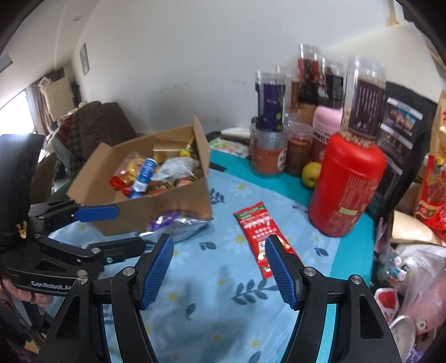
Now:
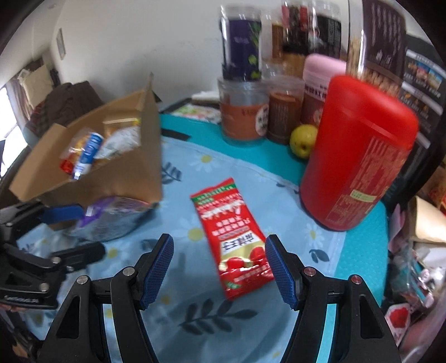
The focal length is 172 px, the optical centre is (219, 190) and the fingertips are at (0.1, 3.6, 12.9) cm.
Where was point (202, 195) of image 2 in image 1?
[242, 213]
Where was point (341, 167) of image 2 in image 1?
[333, 194]
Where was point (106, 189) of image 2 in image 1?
[174, 204]
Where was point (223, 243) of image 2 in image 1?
[260, 243]
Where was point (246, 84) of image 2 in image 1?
[272, 134]
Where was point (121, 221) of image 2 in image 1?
[190, 228]
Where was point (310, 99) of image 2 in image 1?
[317, 142]
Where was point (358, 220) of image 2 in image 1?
[347, 228]
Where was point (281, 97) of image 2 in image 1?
[296, 141]
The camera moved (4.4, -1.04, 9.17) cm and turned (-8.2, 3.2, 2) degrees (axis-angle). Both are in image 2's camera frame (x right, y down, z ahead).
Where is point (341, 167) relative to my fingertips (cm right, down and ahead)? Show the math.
Match in image 1: (333, 194)
Lens distortion: too large to triangulate
Estimated depth ≈ 11.7 cm
Right of the camera ≈ 10.2 cm
Down from the camera ≈ -2.0 cm
From the fingertips = (right, down, depth) − fingertips = (10.2, -2.0, 11.7) − (0.1, 3.6, 12.9) = (10.1, -5.6, -1.2) cm
Would closing now pinch that exact spot? no
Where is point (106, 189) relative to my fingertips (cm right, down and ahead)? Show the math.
Match in image 1: (174, 204)
Lens distortion: too large to triangulate
Estimated depth ≈ 16.2 cm
Right of the camera ≈ -12.8 cm
Down from the camera ≈ -0.2 cm
From the fingertips = (right, down, depth) − fingertips = (-12.8, -0.2, 16.2) − (0.1, 3.6, 12.9) = (-12.9, -3.8, 3.3) cm
Would closing now pinch that exact spot? no
